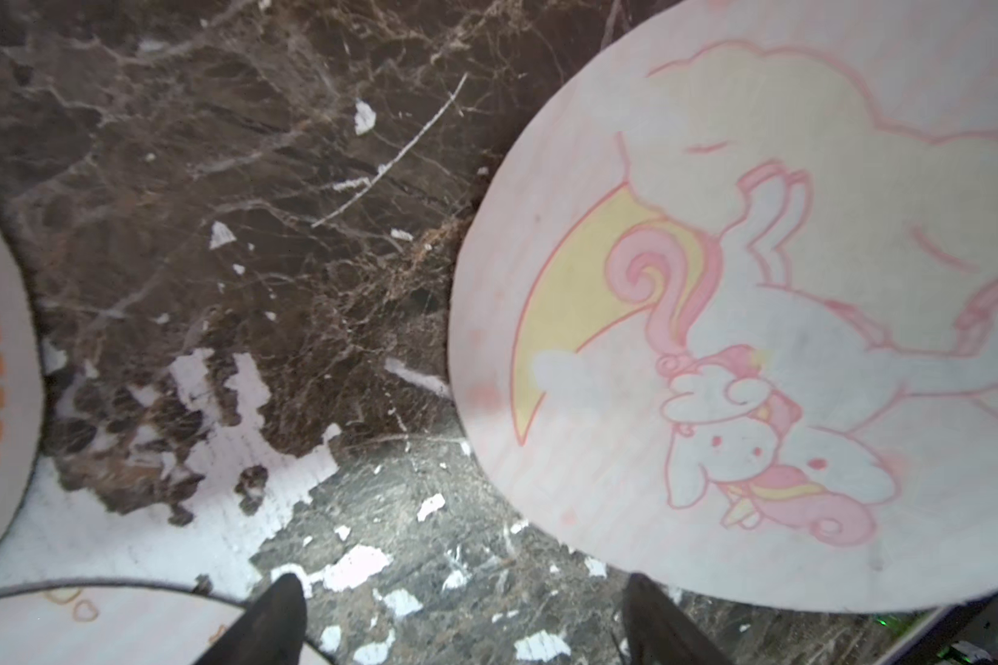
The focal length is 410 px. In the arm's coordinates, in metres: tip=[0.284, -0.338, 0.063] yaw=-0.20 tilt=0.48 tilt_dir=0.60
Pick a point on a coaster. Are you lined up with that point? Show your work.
Coaster: at (756, 301)
Going straight down, the gripper lands at: (416, 496)
Error right in the image: about 0.086 m
Error up in the image: about 0.062 m
Image right, in the arm's axes = (cos(yaw), sin(yaw)) = (cos(-0.20), sin(-0.20)) = (0.980, -0.199)
Image up, in the arm's axes = (-sin(yaw), cos(yaw)) = (0.199, 0.980)
Move = error right * image right + error up * image up = 0.086 * (0.980, -0.199) + 0.062 * (0.199, 0.980) = (0.097, 0.044) m
New position = tip + move = (0.284, -0.338) + (0.097, 0.044) = (0.381, -0.294) m
Length of the move = sqrt(0.097^2 + 0.044^2) = 0.107 m
Lined up (within 0.02 m)? 0.107 >= 0.02, so no
